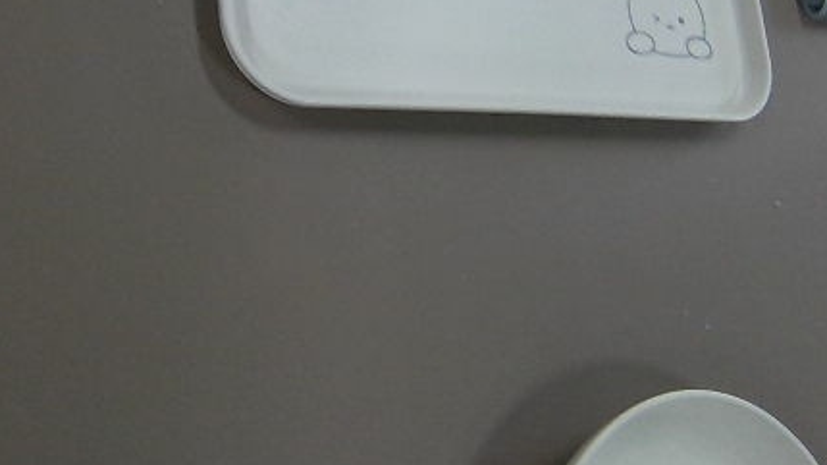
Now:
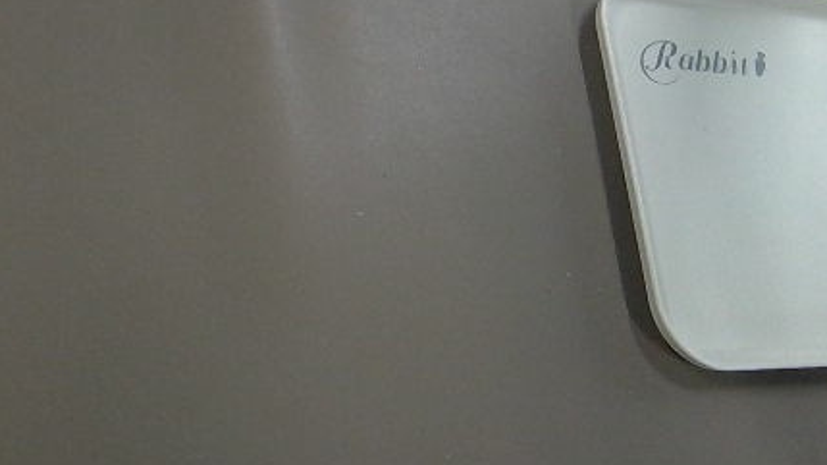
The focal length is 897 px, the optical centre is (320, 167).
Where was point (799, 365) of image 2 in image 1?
[404, 105]
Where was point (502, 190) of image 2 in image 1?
out of view
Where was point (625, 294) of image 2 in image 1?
[192, 8]
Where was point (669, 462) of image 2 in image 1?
[222, 209]
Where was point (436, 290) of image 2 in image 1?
out of view
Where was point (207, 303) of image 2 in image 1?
out of view
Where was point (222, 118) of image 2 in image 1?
out of view
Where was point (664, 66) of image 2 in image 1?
out of view
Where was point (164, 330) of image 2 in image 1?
out of view
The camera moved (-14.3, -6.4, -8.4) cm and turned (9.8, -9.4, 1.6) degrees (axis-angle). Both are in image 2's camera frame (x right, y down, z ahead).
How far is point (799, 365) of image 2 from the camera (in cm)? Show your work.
Same point in image 1: (404, 105)
Lens distortion: small
With the camera's turn undone = (404, 105) rotated by (-9.8, 9.4, -1.6) degrees = (557, 255)
Shift in x = 557 − 799 = -242 px
Pixels from centre = 557 − 320 = 237 px
Depth = (focal length × move right − pixels from centre × move ahead) ÷ shift = (897 × (-14.3) − 237 × (-8.4)) ÷ (-242) = (-12827.1 − (-1990.8)) ÷ (-242) = -10836.3 ÷ (-242) = 44.8 cm
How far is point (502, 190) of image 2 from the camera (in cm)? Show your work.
Same point in image 1: out of view, so can't triangulate
Estimated depth ≈ 44.6 cm
